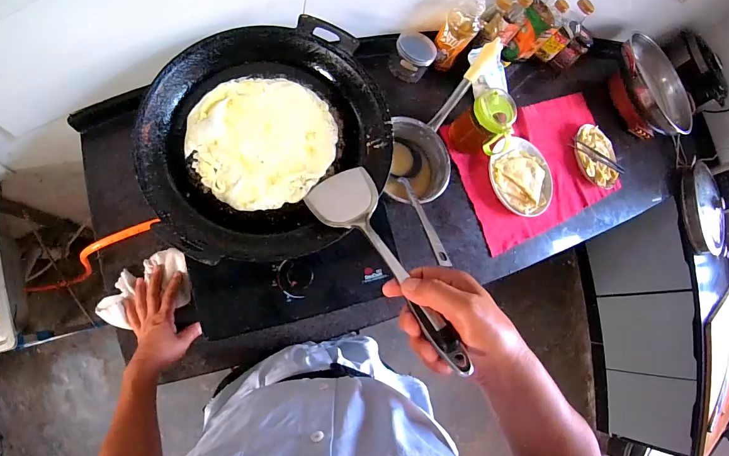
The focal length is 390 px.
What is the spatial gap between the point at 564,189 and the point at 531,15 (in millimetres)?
408

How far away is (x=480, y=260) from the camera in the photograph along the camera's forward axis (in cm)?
76.7

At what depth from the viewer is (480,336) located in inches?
12.58

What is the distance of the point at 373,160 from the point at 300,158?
0.107 metres

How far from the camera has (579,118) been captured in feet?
3.004

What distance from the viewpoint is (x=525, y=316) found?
169.7cm

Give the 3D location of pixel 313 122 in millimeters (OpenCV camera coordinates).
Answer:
(-73, -160, 570)

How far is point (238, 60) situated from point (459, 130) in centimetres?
45.5

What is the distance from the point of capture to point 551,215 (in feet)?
2.737

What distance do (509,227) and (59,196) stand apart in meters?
1.125

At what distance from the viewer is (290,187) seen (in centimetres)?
54.3

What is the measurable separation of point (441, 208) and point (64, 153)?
33.59 inches

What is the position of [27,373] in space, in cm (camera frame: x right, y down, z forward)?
(-132.3, 58.5, 102.9)

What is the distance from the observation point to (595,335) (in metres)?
1.682

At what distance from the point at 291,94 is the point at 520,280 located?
149.1 centimetres

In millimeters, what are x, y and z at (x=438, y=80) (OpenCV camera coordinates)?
(185, -341, 853)

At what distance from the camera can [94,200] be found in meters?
0.595

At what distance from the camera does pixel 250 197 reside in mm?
522
